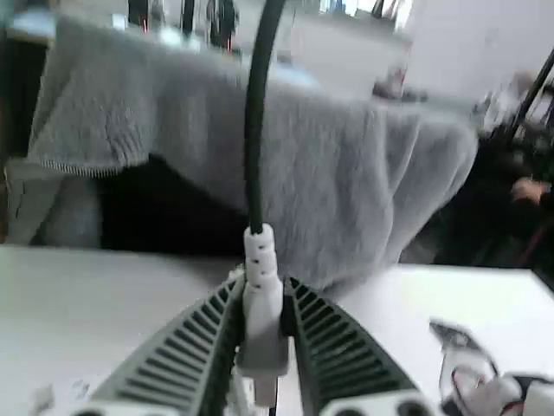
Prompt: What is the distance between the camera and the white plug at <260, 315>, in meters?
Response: approximately 0.115 m

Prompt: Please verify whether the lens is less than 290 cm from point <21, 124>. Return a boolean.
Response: true

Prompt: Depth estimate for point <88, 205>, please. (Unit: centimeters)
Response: approximately 50.6 cm

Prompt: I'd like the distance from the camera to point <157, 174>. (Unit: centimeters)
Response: approximately 48.7 cm

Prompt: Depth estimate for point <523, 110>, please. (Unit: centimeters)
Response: approximately 200.5 cm

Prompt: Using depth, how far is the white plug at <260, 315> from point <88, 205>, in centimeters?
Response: approximately 46.0 cm

